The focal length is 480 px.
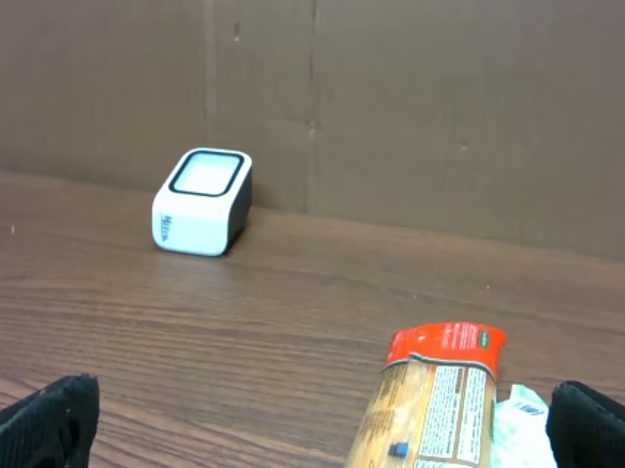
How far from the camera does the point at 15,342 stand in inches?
15.50

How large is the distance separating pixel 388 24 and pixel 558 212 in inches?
12.21

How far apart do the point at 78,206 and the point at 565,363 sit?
0.615 meters

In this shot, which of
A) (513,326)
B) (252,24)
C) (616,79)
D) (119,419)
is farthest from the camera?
(252,24)

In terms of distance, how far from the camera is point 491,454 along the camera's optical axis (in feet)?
0.855

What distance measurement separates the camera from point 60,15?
66.4cm

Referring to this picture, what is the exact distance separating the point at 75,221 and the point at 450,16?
1.708ft

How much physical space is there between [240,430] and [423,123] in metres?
0.420

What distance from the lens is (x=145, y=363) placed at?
37.7 centimetres

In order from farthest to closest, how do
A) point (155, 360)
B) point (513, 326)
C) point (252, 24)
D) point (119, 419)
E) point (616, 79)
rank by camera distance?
1. point (252, 24)
2. point (616, 79)
3. point (513, 326)
4. point (155, 360)
5. point (119, 419)

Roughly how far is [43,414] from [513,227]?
60.7 cm

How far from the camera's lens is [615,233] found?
22.48 inches

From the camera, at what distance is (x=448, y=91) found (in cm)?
56.1

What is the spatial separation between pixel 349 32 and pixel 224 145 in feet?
0.753

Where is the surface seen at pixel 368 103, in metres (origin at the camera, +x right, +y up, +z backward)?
(0.070, 0.164, -0.592)

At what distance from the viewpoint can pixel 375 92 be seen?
58.5 cm

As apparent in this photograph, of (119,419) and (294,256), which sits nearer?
(119,419)

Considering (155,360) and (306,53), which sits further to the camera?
(306,53)

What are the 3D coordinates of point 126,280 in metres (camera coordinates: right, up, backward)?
(-0.189, -0.047, -0.488)

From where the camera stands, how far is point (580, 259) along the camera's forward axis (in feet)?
1.884

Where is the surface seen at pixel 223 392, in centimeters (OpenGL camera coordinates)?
(-6.6, -11.7, -35.3)

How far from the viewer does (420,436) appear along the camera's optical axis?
269mm

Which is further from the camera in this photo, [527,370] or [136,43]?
[136,43]
